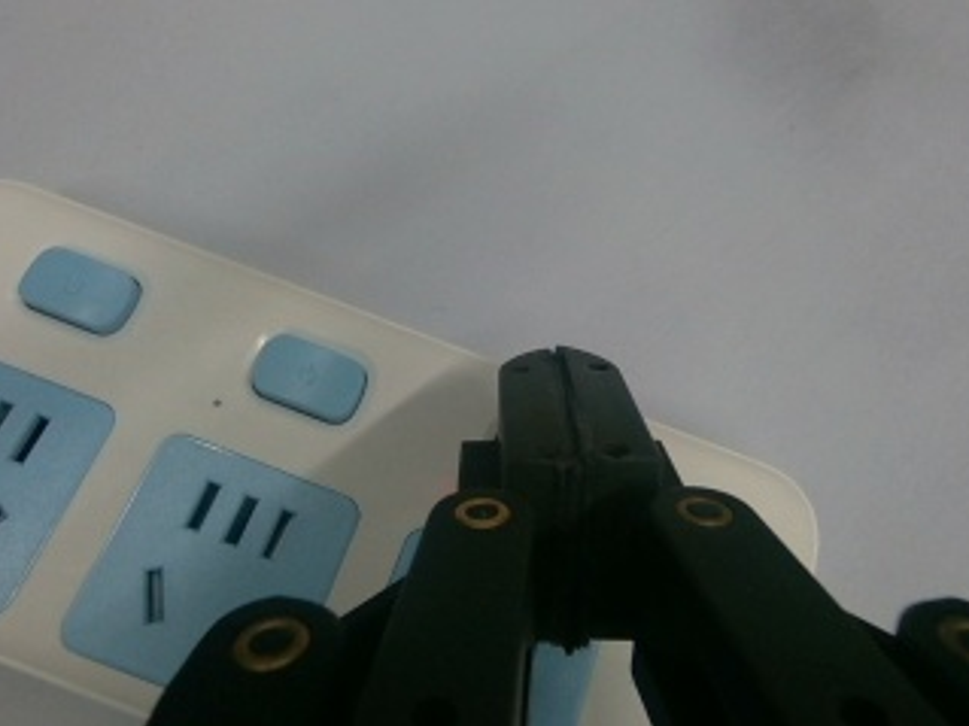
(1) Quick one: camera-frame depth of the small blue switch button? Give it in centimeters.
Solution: 11.0
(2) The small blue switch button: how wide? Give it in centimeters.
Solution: 1.2
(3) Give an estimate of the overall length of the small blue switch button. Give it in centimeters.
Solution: 1.9
